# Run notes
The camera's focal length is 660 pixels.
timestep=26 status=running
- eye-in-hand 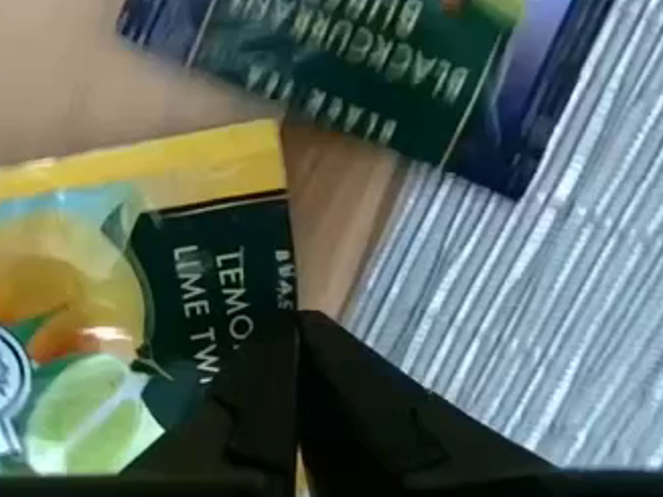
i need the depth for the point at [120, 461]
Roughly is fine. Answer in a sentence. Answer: The distance from the camera to the point at [120, 461] is 4 inches.
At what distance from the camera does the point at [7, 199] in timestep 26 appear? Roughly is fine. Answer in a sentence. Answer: Along the camera's viewing axis, the point at [7, 199] in timestep 26 is 4 inches out.
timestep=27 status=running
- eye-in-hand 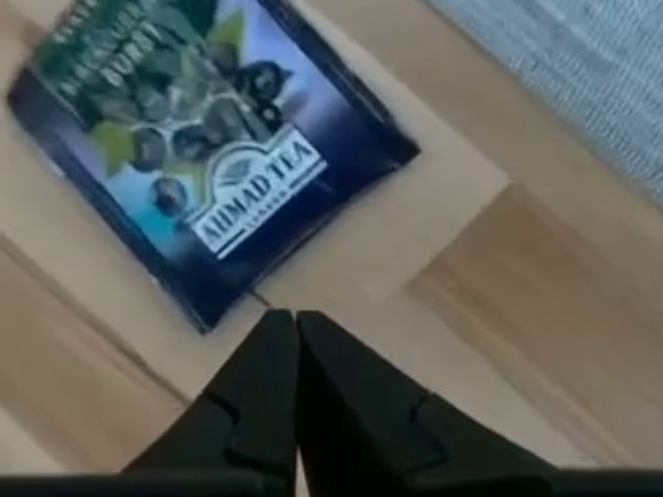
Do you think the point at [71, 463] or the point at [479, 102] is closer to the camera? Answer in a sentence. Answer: Comparing the point at [71, 463] with the point at [479, 102], the nearer to the camera is the point at [479, 102].
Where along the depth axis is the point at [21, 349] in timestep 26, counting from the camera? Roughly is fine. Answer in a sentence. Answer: The camera is separated from the point at [21, 349] in timestep 26 by 4 inches.
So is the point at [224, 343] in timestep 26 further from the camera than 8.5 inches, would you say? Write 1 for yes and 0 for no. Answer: 0
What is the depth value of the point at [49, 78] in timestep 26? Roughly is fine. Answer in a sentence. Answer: The point at [49, 78] in timestep 26 has a depth from the camera of 4 inches.
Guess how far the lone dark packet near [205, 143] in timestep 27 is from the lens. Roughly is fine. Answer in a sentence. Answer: The range from the camera to the lone dark packet near [205, 143] in timestep 27 is 6 inches.
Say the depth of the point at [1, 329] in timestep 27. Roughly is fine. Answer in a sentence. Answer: Along the camera's viewing axis, the point at [1, 329] in timestep 27 is 7 inches out.
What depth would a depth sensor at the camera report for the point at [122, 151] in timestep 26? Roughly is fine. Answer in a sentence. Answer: As far as I can tell, the point at [122, 151] in timestep 26 is 4 inches from the camera.
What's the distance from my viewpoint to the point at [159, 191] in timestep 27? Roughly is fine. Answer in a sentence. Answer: As far as I can tell, the point at [159, 191] in timestep 27 is 6 inches from the camera.
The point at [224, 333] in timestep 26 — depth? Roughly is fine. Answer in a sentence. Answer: The distance from the camera to the point at [224, 333] in timestep 26 is 4 inches.
